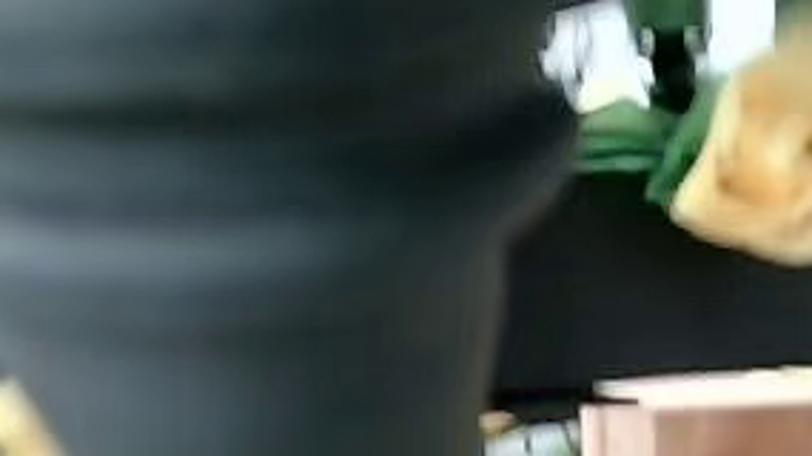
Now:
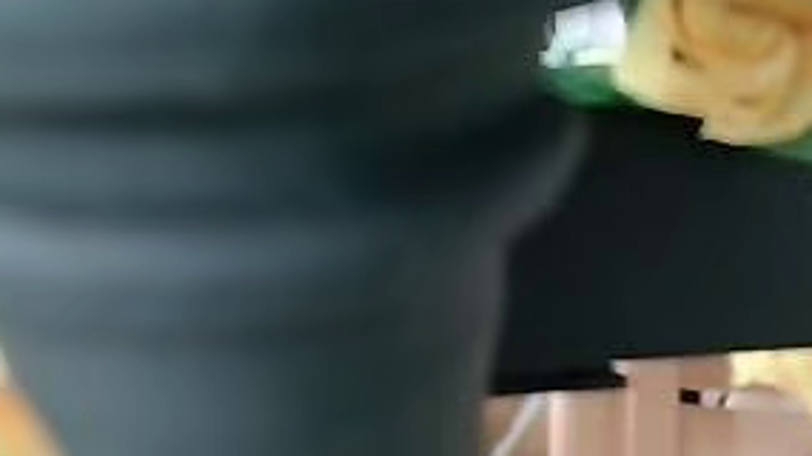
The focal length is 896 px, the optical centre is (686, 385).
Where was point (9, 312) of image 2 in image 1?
on the gripper
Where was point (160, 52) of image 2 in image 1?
on the gripper
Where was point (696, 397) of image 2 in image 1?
out of view
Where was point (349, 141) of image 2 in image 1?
on the gripper
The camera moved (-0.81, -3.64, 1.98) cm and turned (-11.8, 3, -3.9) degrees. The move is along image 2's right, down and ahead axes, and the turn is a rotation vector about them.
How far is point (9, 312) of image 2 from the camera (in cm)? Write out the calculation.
Same point in image 1: it moves with the camera, so can't triangulate
Estimated depth ≈ 5.4 cm
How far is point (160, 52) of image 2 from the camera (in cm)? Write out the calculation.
Same point in image 1: it moves with the camera, so can't triangulate
Estimated depth ≈ 4.5 cm
